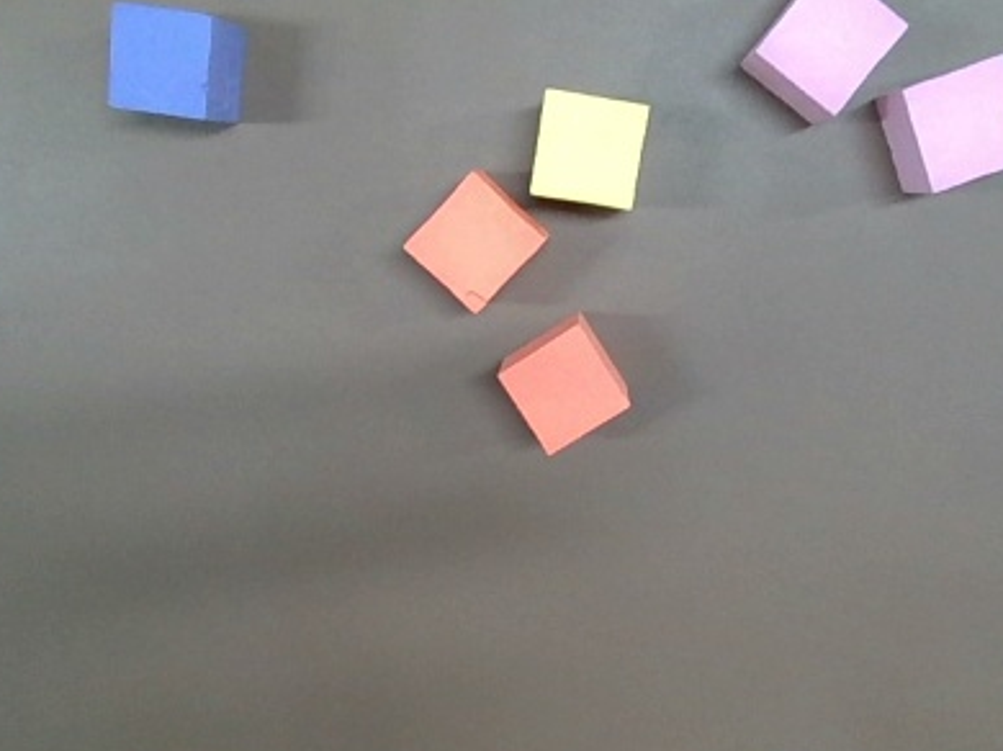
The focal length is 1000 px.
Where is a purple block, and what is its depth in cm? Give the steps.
Location: (837, 29)
Edge pixels: (785, 12), (865, 78)
Span in the image = √((865 − 785)² + (78 − 12)²) = 104 px
True span ≈ 5.7 cm
Depth = focal length × true span / span in the image = 1000 × 5.7 / 104 = 54.8 cm
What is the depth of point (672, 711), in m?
0.706
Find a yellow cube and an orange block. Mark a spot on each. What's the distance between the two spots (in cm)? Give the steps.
Yellow cube: pixel (592, 137), depth ≈ 56.8 cm
Orange block: pixel (564, 381), depth ≈ 59.9 cm
Gap in the image plane ≈ 13.9 cm
Depth gap = 59.9 − 56.8 = 3.1 cm
Distance = √(gap in the image plane² + depth gap²) = √(13.9² + 3.1²) = 14.2 cm
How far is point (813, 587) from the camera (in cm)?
68.1
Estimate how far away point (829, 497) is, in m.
0.668
